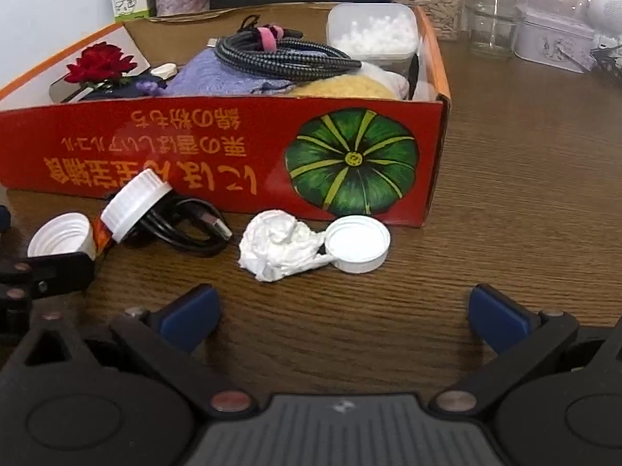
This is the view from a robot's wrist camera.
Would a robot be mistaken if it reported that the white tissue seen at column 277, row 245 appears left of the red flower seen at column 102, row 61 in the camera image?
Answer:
yes
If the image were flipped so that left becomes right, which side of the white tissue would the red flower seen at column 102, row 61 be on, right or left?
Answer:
right
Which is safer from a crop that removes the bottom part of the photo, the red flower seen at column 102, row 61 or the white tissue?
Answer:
the red flower
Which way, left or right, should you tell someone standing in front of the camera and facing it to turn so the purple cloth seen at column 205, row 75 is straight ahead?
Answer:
right
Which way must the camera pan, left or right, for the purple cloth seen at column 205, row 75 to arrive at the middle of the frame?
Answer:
left
